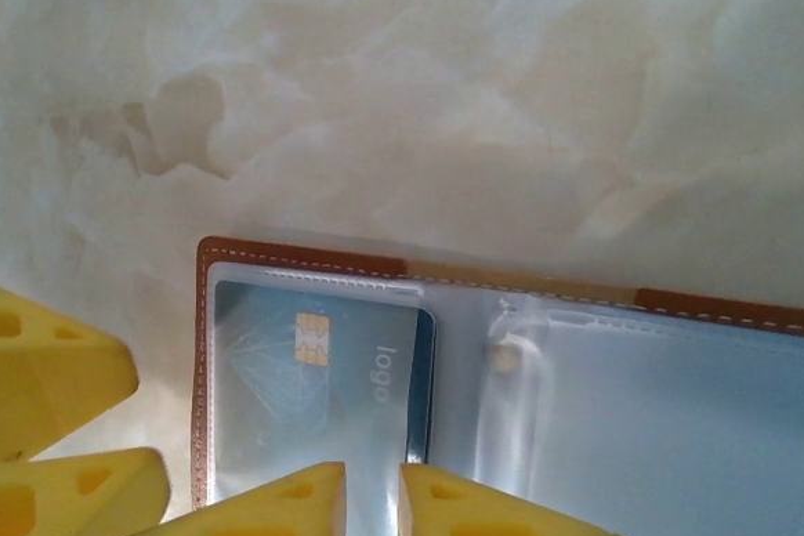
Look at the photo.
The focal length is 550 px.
Which side of the fingers is the sleeved card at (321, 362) on, and how far over? Left 1.2 cm
Looking down the gripper's axis, how far ahead of the tips is the sleeved card? 3.4 cm
